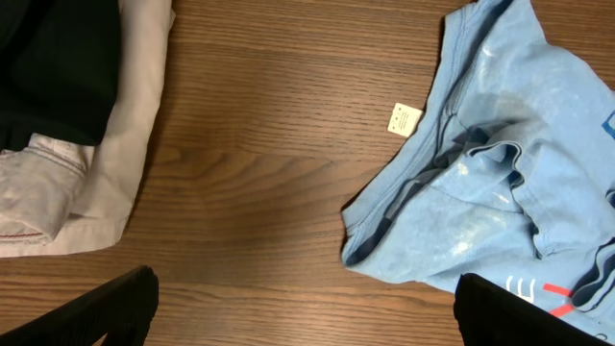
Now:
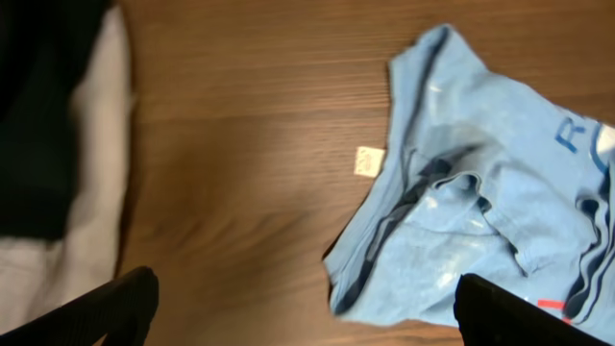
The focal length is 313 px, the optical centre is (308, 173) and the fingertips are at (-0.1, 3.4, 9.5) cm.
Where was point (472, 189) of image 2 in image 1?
[507, 162]
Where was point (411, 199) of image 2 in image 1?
[441, 164]
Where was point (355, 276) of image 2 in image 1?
[371, 231]
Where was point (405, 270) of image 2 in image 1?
[422, 233]
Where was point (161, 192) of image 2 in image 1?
[192, 118]
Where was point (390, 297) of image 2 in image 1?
[403, 256]
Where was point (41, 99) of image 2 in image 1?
out of view
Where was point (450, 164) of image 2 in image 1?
[488, 135]
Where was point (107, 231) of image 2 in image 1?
[137, 147]
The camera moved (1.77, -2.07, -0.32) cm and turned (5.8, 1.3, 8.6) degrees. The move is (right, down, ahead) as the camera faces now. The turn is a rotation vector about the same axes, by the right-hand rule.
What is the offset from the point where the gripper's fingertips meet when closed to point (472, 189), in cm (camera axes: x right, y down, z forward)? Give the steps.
In image 1: (507, 162)
Lens distortion: small
Corrected for the turn = (507, 162) rotated by (-5.8, -1.3, -8.6) degrees = (495, 165)
Parallax in y = 165 - 189 = -24 px
Pixels from centre = 165 - 173 = -8 px
Depth = (focal length * move down - pixels from centre * move ahead) / parallax = (313 * (-2.07) - (-8) * (-0.32)) / (-24) = (-647.91 - 2.56) / (-24) = -650.47 / (-24) = 27.1 cm
Right of the camera = (x - centre x) * depth / focal length = (472 - 308) * 27.1 / 313 = 14.2 cm
Down from the camera = (y - centre y) * depth / focal length = (189 - 173) * 27.1 / 313 = 1.4 cm
From the fingertips = (right, down, depth) - fingertips = (14.2, 1.4, 27.1) - (-0.1, 3.4, 9.5) = (14.3, -2.0, 17.6) cm
Is that point where the fingertips would close? no
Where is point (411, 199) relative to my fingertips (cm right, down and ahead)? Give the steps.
In image 1: (441, 164)
Lens distortion: small
Corrected for the turn = (441, 164) rotated by (-5.8, -1.3, -8.6) degrees = (432, 176)
Parallax in y = 176 - 199 = -23 px
Pixels from centre = 176 - 173 = 3 px
Depth = (focal length * move down - pixels from centre * move ahead) / parallax = (313 * (-2.07) - 3 * (-0.32)) / (-23) = (-647.91 - (-0.96)) / (-23) = -646.95 / (-23) = 28.1 cm
Right of the camera = (x - centre x) * depth / focal length = (411 - 308) * 28.1 / 313 = 9.2 cm
Down from the camera = (y - centre y) * depth / focal length = (199 - 173) * 28.1 / 313 = 2.3 cm
From the fingertips = (right, down, depth) - fingertips = (9.2, 2.3, 28.1) - (-0.1, 3.4, 9.5) = (9.3, -1.1, 18.6) cm
Is that point where the fingertips would close? no
